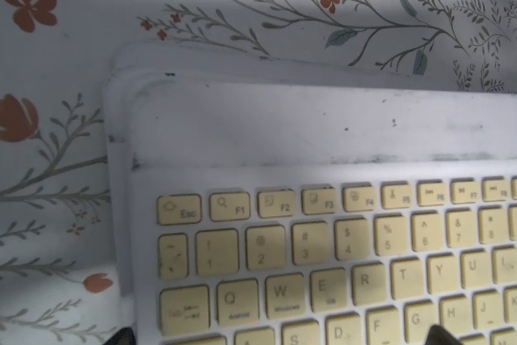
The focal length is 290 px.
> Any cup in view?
nope
